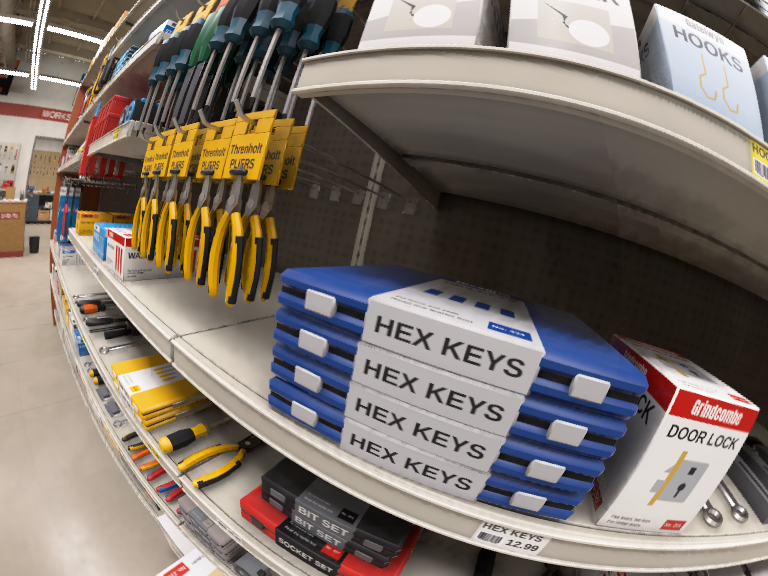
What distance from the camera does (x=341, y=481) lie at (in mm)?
203

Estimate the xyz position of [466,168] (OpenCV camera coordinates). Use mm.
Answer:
(103, -149, 349)

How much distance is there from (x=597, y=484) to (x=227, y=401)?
338 millimetres

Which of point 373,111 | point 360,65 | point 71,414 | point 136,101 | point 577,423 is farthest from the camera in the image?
point 71,414

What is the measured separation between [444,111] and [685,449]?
31.3cm

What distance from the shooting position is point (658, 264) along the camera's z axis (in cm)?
42.5

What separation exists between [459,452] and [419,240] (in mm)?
504

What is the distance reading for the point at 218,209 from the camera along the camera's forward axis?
288mm

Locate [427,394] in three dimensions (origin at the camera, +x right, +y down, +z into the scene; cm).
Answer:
(2.6, 6.4, 17.4)

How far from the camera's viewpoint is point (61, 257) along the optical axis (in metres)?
0.973

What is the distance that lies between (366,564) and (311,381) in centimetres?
28.6

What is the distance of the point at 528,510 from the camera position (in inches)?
5.99

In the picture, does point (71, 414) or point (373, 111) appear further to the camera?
point (71, 414)

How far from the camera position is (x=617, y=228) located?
400mm

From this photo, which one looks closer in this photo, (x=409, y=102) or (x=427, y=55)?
(x=427, y=55)

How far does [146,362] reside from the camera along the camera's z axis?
0.537m

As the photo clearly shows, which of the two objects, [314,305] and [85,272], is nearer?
[314,305]

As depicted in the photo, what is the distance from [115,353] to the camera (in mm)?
583

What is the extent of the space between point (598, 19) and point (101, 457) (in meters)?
1.869

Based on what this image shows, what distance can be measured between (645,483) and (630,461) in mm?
22

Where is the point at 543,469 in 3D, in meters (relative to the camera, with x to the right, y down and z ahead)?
(0.098, 0.112, 0.146)

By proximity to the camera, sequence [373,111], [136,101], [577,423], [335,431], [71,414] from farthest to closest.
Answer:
1. [71,414]
2. [136,101]
3. [373,111]
4. [335,431]
5. [577,423]

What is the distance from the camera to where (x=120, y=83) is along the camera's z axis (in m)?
0.511
